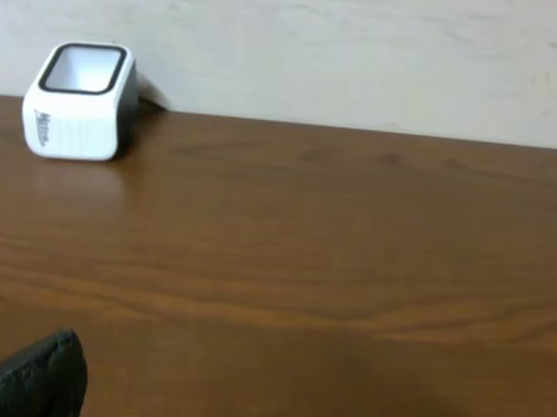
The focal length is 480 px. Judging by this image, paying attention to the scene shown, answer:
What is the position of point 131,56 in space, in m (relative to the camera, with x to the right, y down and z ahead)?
(-0.154, -0.161, 0.517)

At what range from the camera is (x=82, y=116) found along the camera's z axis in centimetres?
46.9

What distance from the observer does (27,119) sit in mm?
473

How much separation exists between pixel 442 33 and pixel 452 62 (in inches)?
1.53

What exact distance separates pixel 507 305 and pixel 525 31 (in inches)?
13.98

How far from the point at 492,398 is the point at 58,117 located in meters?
0.435

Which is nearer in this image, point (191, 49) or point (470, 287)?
point (470, 287)

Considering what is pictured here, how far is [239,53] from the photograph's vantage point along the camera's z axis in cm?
57.5

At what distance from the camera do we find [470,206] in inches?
18.43

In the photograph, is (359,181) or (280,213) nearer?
(280,213)

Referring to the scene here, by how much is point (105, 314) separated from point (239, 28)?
14.55 inches

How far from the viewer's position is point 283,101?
603 millimetres

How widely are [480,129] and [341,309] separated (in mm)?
381

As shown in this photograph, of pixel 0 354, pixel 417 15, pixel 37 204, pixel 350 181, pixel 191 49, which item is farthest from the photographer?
pixel 191 49

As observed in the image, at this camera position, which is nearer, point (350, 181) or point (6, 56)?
point (350, 181)

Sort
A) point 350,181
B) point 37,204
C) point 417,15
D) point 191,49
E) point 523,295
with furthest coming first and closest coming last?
1. point 191,49
2. point 417,15
3. point 350,181
4. point 37,204
5. point 523,295

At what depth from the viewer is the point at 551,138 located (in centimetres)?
59.9

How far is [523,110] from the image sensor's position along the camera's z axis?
1.911ft

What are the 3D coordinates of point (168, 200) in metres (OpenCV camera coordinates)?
(-0.099, -0.008, 0.447)

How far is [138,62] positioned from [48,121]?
15.9cm

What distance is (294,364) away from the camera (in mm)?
298

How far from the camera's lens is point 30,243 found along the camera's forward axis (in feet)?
1.267

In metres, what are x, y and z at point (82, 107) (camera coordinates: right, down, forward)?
(-0.184, -0.096, 0.468)
